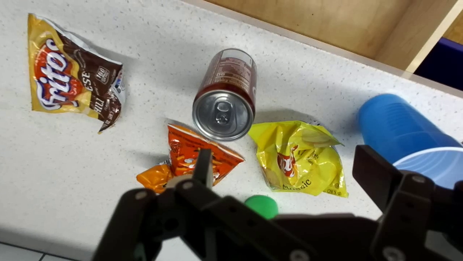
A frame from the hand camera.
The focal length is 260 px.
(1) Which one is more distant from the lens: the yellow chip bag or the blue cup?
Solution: The yellow chip bag
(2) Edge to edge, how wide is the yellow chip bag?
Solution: 10.9 cm
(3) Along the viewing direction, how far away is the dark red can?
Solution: 23.0 cm
